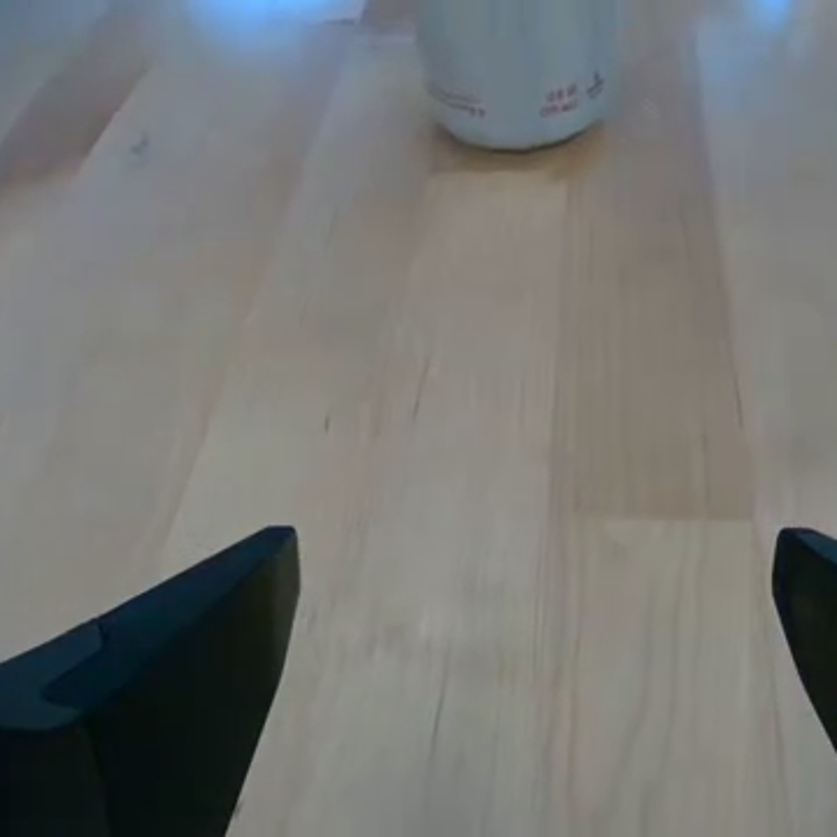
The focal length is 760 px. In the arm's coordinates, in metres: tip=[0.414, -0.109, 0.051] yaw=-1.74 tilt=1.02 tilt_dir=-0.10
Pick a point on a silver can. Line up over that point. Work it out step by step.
Silver can: pixel (519, 77)
Where the gripper would land: (541, 690)
Offset right in the picture ≈ 0.005 m (measured in the arm's xy plane; from this camera angle, the point appears left of the landing spot)
Offset up in the picture ≈ 0.183 m
Picture right, in the arm's axes = (cos(yaw), sin(yaw)) = (cos(-1.74), sin(-1.74)) = (-0.168, -0.986)
Picture up, in the arm's axes = (-sin(yaw), cos(yaw)) = (0.986, -0.168)
Move = offset right × picture right + offset up × picture up = 0.005 × (-0.168, -0.986) + 0.183 × (0.986, -0.168) = (0.180, -0.036) m
Target = tip + move = (0.414, -0.109) + (0.180, -0.036) = (0.594, -0.145) m
Distance to move = √(0.180² + (-0.036)²) = 0.184 m
Lined up already (within 0.02 m)? 0.184 ≥ 0.02, so no
